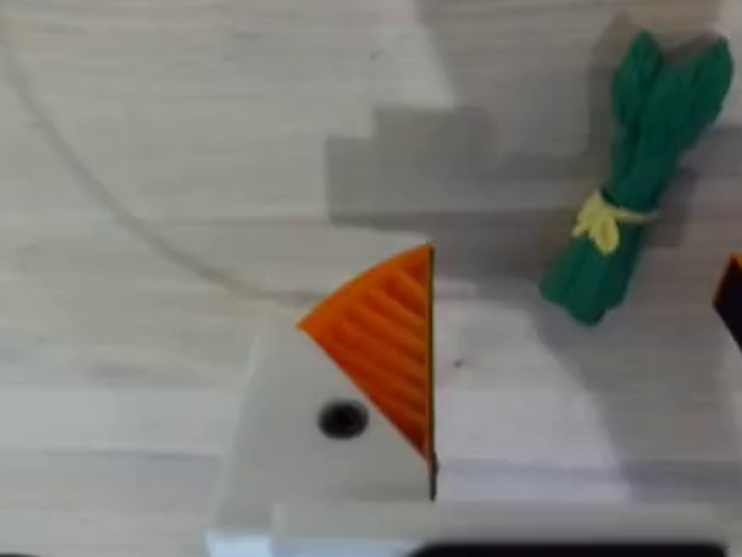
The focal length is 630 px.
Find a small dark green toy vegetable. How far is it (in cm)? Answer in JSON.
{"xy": [633, 175], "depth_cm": 20.6}
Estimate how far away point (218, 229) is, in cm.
25.7
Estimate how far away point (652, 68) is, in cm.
19.2
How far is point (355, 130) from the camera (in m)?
0.225
